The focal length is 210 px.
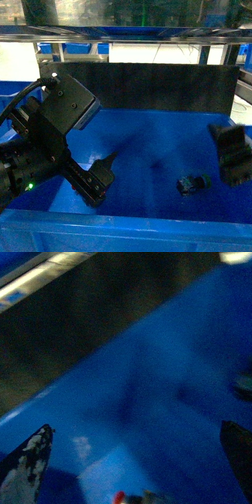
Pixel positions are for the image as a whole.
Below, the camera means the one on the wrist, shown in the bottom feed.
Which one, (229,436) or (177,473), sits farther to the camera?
(177,473)

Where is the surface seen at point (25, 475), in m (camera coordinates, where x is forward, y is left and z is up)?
(0.071, 0.035, -0.034)

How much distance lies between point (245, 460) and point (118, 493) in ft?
0.78

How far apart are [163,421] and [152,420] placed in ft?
0.06

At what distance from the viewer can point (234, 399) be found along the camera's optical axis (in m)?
0.33

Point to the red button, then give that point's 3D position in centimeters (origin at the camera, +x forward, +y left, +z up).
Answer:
(120, 496), at (26.5, 0.8, -15.3)

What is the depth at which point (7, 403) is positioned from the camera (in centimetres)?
25.6

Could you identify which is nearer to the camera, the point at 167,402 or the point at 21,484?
the point at 21,484

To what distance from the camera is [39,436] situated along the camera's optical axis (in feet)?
0.27

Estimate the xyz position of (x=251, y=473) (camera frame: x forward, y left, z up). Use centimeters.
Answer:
(8.1, -4.8, -3.7)

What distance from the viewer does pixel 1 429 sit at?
23.1cm

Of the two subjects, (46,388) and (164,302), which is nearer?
(46,388)

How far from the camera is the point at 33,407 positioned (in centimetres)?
24.1

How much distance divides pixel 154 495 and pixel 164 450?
2.92 inches

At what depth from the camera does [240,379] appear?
0.33m

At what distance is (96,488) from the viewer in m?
0.31

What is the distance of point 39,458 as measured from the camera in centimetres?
8.1

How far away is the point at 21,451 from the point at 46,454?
0.01 m
